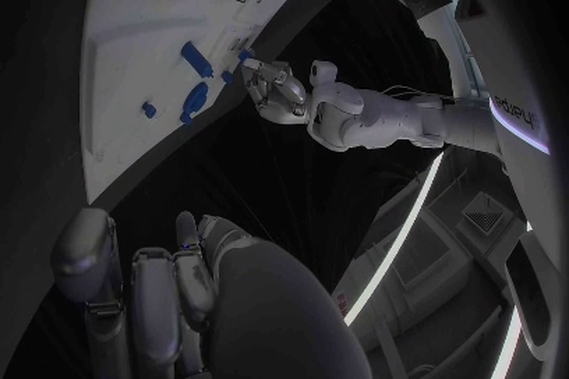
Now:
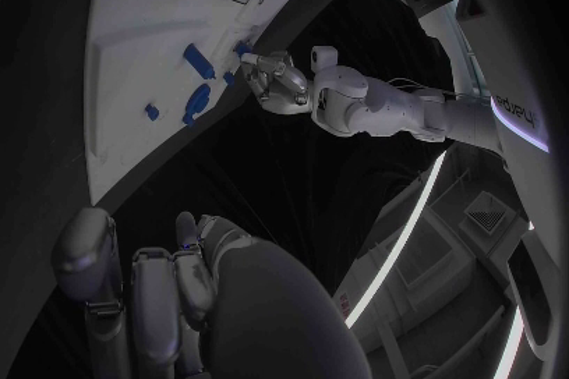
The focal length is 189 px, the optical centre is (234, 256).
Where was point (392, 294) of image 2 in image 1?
[389, 294]
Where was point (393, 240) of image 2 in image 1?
[391, 240]
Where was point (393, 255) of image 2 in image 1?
[391, 255]
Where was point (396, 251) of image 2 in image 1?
[394, 251]
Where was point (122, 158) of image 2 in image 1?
[119, 156]
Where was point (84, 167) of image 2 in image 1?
[80, 166]
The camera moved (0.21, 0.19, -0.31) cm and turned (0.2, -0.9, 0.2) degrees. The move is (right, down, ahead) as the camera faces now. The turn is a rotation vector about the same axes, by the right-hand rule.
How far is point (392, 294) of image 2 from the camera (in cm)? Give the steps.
Match in image 1: (389, 294)
Lens distortion: too large to triangulate
Depth by eye ~ 177.3 cm
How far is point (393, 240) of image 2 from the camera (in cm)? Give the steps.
Match in image 1: (391, 240)
Lens distortion: too large to triangulate
Depth by eye ~ 181.1 cm
